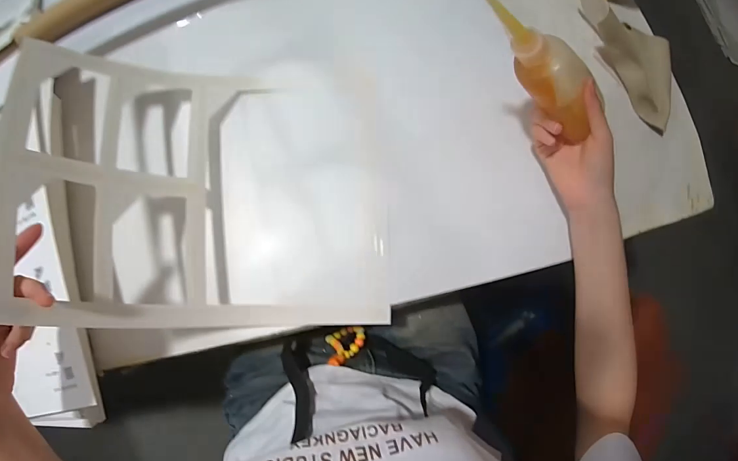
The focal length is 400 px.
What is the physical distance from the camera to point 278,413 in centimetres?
39.2

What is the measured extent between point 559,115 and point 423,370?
11.23 inches

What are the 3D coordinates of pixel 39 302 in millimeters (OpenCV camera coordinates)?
(-216, 42, 197)

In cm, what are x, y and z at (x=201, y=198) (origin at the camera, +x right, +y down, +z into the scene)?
(-15.5, -3.3, 35.3)

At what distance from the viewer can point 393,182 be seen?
1.277 feet

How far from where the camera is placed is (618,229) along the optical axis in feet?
1.088

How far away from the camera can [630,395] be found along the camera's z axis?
31.8cm

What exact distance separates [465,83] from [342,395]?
0.350 meters

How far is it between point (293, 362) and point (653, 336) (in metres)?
0.847

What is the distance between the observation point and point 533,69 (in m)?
0.280

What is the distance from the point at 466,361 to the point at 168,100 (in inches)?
17.95

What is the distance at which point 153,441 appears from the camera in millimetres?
1115

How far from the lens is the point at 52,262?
0.291 metres

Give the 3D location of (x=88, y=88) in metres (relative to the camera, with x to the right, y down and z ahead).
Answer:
(-0.349, -0.202, 0.407)

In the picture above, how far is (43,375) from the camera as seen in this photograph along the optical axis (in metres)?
0.282

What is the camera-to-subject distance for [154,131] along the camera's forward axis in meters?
0.391

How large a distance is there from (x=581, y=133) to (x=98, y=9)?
1.850 feet
